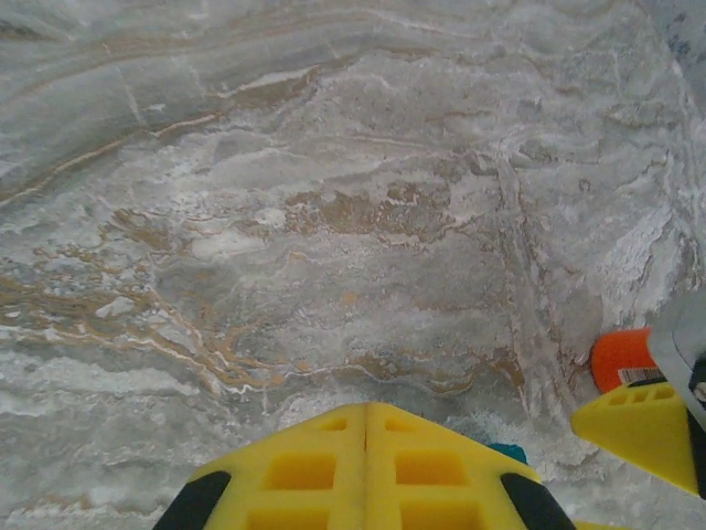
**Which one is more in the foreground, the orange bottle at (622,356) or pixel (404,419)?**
pixel (404,419)

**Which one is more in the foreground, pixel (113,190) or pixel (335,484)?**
pixel (335,484)

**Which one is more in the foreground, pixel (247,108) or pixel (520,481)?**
pixel (520,481)

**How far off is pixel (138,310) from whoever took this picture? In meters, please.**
Roughly 0.216 meters from the viewpoint.

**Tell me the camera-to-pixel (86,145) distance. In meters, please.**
That's 0.225 meters.

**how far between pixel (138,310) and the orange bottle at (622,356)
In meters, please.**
That's roughly 0.308 meters.

